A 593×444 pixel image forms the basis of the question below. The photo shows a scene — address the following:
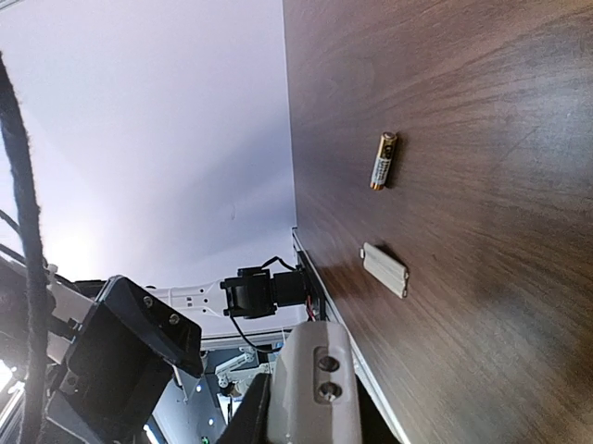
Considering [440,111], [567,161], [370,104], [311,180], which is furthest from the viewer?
[311,180]

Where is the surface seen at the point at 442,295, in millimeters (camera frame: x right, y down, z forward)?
(77, 41, 156)

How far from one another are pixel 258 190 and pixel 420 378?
1.895 ft

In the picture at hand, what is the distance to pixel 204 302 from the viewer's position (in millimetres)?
503

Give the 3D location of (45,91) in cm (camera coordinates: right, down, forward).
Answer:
(-63.4, -32.1, 55.4)

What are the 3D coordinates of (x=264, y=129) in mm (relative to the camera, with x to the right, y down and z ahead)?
(-80, -201, 671)

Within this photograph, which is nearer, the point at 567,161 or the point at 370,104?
the point at 567,161

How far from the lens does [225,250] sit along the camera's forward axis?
28.79 inches

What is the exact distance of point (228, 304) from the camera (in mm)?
506

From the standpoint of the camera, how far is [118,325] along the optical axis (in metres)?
0.164

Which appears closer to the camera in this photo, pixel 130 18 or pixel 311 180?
pixel 311 180

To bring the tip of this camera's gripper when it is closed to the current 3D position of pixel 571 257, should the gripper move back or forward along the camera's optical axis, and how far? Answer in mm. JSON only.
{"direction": "back", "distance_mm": 18}

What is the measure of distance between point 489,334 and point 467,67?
118 millimetres

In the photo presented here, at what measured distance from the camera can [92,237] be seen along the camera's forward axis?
0.667 meters

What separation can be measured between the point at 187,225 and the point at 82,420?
0.615 metres

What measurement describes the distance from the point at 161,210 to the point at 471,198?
0.685 metres

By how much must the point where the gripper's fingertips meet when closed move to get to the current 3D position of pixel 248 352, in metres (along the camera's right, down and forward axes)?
(-0.235, 0.542, 1.222)

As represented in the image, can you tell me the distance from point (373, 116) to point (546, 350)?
0.622ft

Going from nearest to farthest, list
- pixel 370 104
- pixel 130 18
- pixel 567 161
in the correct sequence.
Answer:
pixel 567 161, pixel 370 104, pixel 130 18

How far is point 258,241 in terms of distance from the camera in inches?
29.05

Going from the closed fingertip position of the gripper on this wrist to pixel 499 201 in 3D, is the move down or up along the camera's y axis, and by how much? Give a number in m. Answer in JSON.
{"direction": "up", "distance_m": 0.062}

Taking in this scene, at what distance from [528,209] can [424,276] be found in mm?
91

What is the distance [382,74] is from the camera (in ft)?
0.639

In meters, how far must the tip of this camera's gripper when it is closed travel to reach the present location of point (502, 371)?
0.088

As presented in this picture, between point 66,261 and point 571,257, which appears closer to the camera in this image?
point 571,257

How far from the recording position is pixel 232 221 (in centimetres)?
71.5

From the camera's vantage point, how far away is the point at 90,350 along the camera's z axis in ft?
0.478
